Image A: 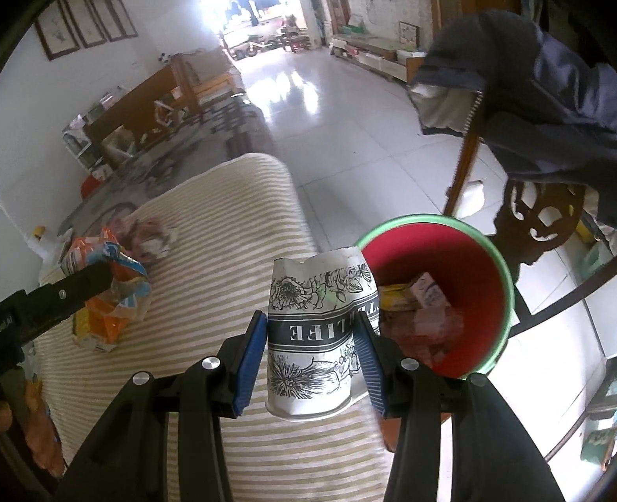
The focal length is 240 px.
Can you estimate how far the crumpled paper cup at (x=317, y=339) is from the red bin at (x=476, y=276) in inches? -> It comes to 13 inches.
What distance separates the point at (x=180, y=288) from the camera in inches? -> Around 10 inches.
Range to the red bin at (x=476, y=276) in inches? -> The camera is 12 inches from the red bin at (x=476, y=276).
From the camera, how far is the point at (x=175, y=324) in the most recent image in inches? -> It's roughly 9 inches from the lens.
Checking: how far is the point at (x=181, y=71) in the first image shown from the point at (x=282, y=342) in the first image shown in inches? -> roughly 30 inches
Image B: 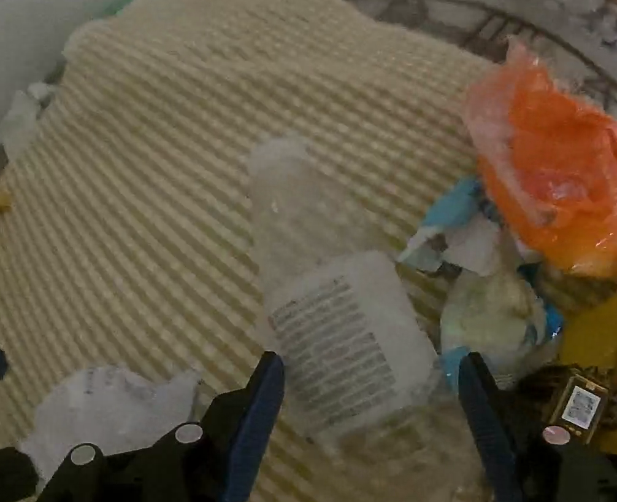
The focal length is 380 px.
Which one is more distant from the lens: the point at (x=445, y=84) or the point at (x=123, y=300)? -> Looks like the point at (x=445, y=84).
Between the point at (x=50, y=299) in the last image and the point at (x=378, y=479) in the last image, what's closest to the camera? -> The point at (x=378, y=479) in the last image, it seems.
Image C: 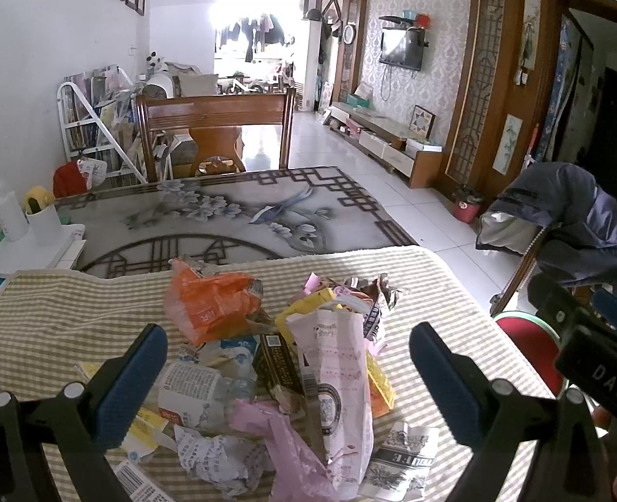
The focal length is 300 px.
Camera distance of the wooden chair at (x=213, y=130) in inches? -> Somewhere near 27 inches.
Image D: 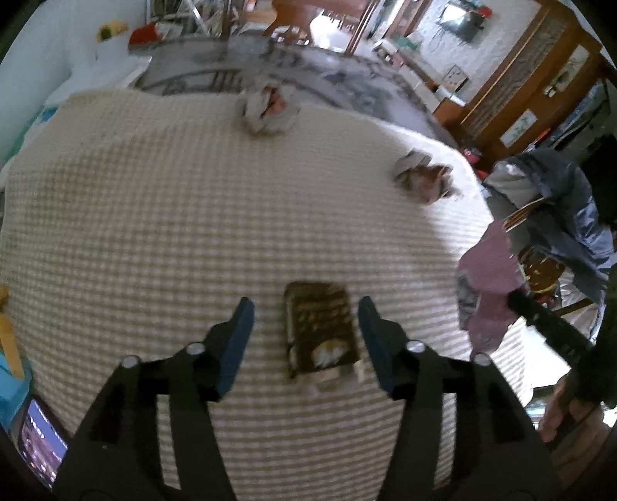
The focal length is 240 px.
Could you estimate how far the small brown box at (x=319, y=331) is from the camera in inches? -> The camera is 6 inches from the small brown box at (x=319, y=331).
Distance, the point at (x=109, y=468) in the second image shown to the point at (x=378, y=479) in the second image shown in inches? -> It comes to 4 inches.
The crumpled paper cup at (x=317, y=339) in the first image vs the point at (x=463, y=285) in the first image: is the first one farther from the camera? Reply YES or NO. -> NO
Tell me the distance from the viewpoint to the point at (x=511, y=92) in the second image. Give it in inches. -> 5 inches, roughly.
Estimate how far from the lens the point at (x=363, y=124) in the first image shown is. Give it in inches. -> The depth is 63 inches.
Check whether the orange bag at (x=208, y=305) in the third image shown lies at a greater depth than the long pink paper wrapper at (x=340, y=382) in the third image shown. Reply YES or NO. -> YES
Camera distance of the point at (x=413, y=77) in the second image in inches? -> 9 inches.
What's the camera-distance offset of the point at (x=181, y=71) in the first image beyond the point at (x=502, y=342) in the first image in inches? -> Around 11 inches, I think.
